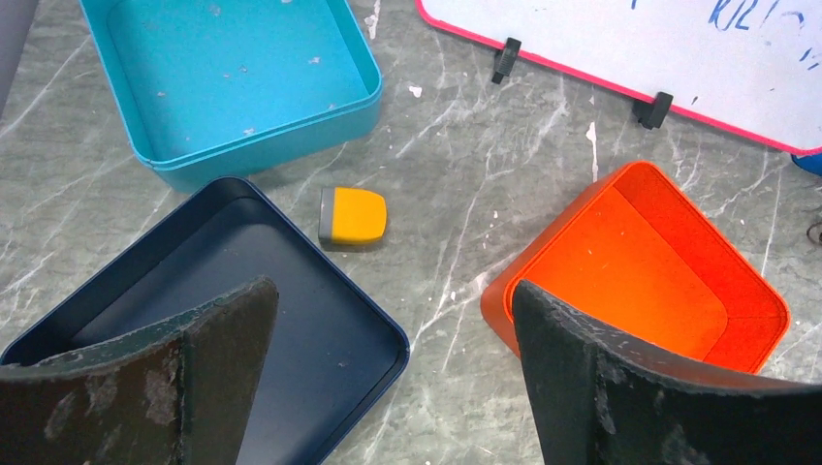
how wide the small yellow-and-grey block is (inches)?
around 2.1 in
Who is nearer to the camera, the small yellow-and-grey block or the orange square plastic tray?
the small yellow-and-grey block
